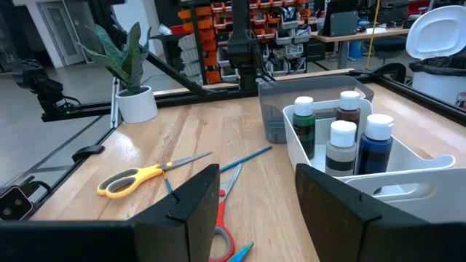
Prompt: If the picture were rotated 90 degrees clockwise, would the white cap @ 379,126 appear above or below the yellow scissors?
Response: below

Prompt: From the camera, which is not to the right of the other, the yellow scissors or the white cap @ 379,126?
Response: the yellow scissors

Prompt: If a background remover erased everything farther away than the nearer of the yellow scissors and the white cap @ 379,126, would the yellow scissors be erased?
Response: yes

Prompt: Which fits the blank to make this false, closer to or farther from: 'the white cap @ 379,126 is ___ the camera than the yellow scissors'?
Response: farther from

